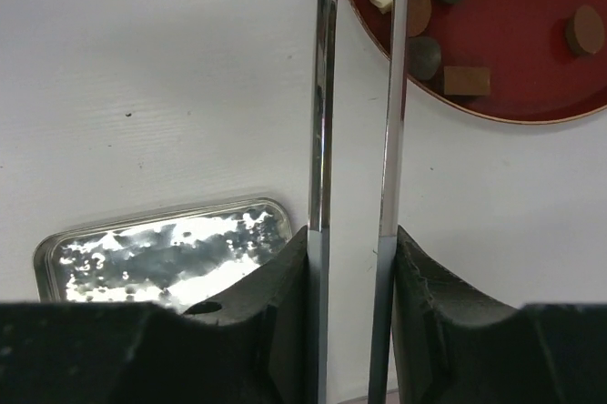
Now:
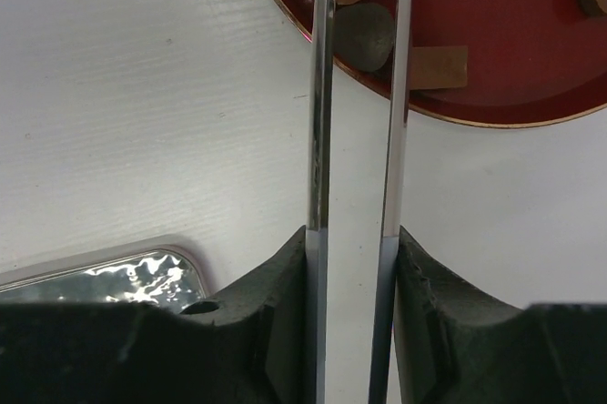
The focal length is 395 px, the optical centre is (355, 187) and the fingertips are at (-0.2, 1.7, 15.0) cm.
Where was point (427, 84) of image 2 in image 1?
[460, 91]
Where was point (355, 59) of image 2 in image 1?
[416, 71]
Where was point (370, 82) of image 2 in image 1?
[426, 87]
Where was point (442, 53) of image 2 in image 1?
[471, 71]
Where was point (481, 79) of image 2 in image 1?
[501, 91]
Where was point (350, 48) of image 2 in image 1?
[413, 64]
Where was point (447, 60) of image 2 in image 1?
[474, 76]
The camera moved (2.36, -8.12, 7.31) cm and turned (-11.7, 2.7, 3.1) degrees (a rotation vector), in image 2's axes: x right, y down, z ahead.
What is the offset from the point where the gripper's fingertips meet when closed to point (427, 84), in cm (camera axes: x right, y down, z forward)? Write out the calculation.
Same point in image 1: (460, 91)
Lens distortion: small
Without the rotation = (460, 91) rotated by (11.7, -2.7, -3.1) degrees = (440, -4)
Parallax in y = -4 − 84 = -88 px
Pixels from centre = -4 − 187 = -191 px
Depth = (focal length × move down − pixels from centre × move ahead) ÷ parallax = (395 × (-8.12) − (-191) × 7.31) ÷ (-88) = (-3207.4 − (-1396.21)) ÷ (-88) = -1811.19 ÷ (-88) = 20.6 cm
Right of the camera = (x − centre x) × depth ÷ focal length = (427 − 355) × 20.6 ÷ 395 = 3.8 cm
Down from the camera = (y − centre y) × depth ÷ focal length = (84 − 187) × 20.6 ÷ 395 = -5.4 cm
From the fingertips = (right, down, depth) − fingertips = (3.8, -5.4, 20.6) − (-0.2, 1.7, 15.0) = (4.0, -7.1, 5.6) cm
Would the fingertips close on that exact spot? no
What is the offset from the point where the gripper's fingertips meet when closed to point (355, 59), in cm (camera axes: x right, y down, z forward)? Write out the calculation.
Same point in image 1: (416, 71)
Lens distortion: small
Without the rotation = (416, 71) rotated by (11.7, -2.7, -3.1) degrees = (392, -26)
Parallax in y = -26 − 59 = -85 px
Pixels from centre = -26 − 187 = -213 px
Depth = (focal length × move down − pixels from centre × move ahead) ÷ parallax = (395 × (-8.12) − (-213) × 7.31) ÷ (-85) = (-3207.4 − (-1557.03)) ÷ (-85) = -1650.37 ÷ (-85) = 19.4 cm
Right of the camera = (x − centre x) × depth ÷ focal length = (355 − 355) × 19.4 ÷ 395 = 0.0 cm
Down from the camera = (y − centre y) × depth ÷ focal length = (59 − 187) × 19.4 ÷ 395 = -6.3 cm
From the fingertips = (right, down, depth) − fingertips = (0.0, -6.3, 19.4) − (-0.2, 1.7, 15.0) = (0.2, -8.0, 4.4) cm
Would the fingertips close on that exact spot? no
